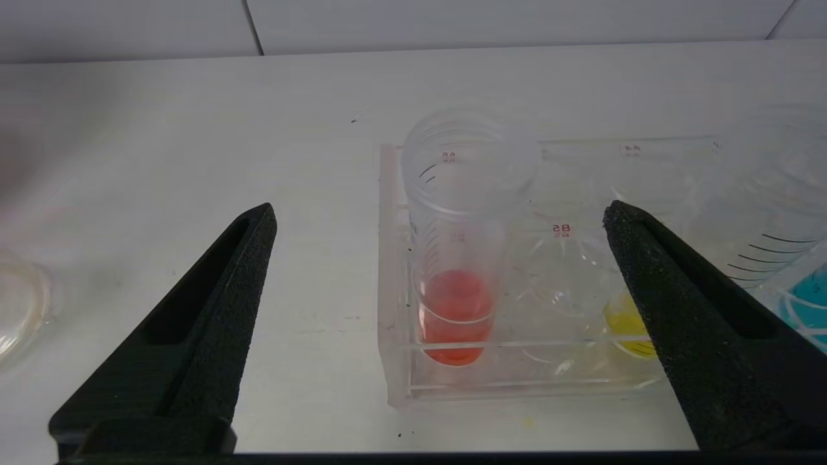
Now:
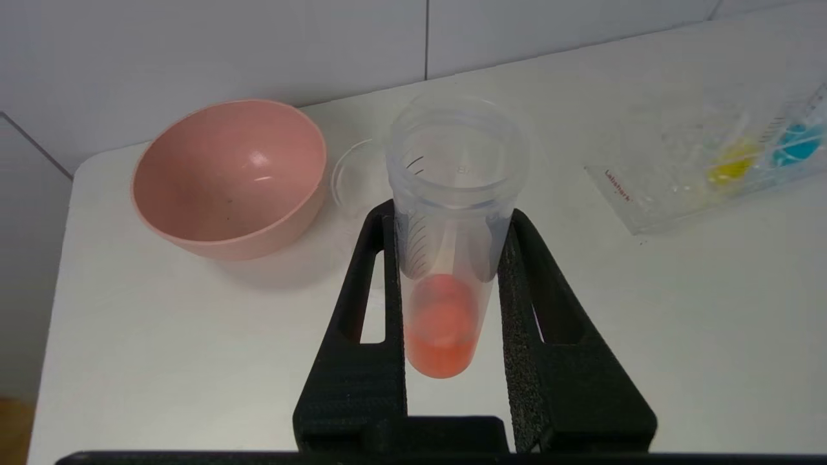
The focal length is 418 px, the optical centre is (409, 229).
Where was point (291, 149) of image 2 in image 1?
out of view
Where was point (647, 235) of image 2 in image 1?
[420, 423]
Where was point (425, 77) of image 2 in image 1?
[260, 52]
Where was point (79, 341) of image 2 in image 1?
out of view
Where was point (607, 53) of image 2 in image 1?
[550, 71]
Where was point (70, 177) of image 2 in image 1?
out of view
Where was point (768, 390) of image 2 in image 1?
out of view
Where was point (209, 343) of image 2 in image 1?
out of view
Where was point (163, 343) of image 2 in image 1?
out of view
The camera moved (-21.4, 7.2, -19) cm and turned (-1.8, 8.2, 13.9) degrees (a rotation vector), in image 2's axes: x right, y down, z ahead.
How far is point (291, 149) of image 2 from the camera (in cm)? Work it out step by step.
Same point in image 1: out of view, so can't triangulate
Estimated depth ≈ 38.0 cm
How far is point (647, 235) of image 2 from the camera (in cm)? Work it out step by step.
Same point in image 1: (420, 423)
Lens distortion: small
Corrected for the turn = (420, 423) rotated by (1.8, -8.2, -13.9) degrees = (405, 406)
Parallax in x = 405 − 647 = -242 px
Pixels from centre = 405 − 409 = -4 px
Depth = (focal length × move right − pixels from centre × move ahead) / parallax = (418 × (-21.4) − (-4) × (-19)) / (-242) = (-8945.2 − 76) / (-242) = -9021.2 / (-242) = 37.3 cm
